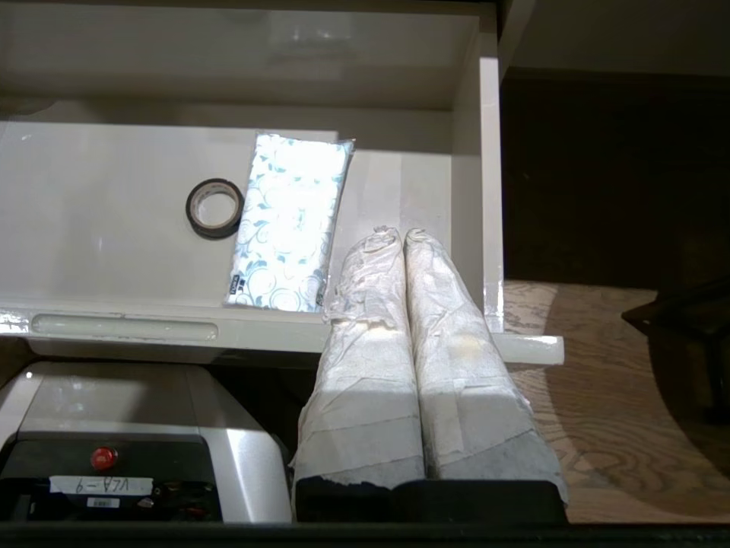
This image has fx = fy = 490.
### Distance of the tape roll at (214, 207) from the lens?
around 549 millimetres

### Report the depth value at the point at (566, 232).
around 945 millimetres

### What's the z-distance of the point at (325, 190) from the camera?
around 523 millimetres

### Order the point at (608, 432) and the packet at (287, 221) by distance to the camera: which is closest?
the packet at (287, 221)

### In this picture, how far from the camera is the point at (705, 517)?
around 832 millimetres

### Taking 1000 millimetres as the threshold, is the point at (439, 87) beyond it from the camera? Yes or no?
no

